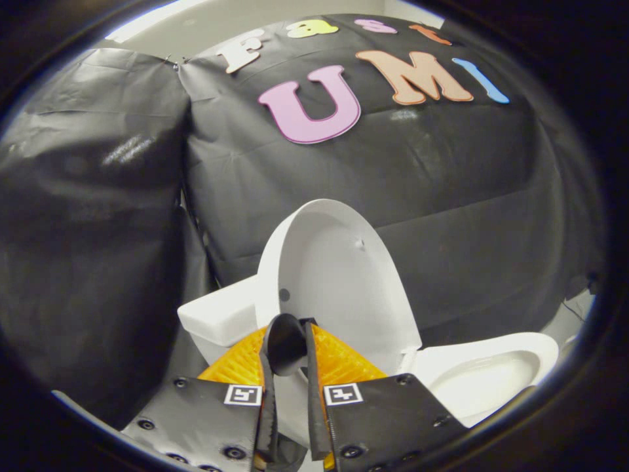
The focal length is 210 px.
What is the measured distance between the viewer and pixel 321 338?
0.115 metres

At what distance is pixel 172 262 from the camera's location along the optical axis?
0.513m

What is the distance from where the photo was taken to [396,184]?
54.1 centimetres

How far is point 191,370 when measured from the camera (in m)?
0.387

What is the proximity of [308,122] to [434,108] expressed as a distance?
0.391 m

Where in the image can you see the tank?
(216, 318)

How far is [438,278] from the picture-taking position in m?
0.530

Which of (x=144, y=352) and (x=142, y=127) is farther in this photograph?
(x=142, y=127)

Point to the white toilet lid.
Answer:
(341,282)

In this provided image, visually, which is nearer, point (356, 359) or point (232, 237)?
point (356, 359)

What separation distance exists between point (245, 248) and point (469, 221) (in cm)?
69.0

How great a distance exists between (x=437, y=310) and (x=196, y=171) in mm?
947

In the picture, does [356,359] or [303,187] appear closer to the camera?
[356,359]

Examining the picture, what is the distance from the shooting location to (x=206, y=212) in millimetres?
674

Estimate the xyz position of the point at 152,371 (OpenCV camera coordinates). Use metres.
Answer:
(-0.387, 0.379, 0.302)

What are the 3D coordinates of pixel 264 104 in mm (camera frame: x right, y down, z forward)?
(-156, -512, 581)

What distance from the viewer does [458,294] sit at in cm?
51.2

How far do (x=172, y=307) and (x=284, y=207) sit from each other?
0.461 metres

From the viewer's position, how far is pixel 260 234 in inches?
25.43
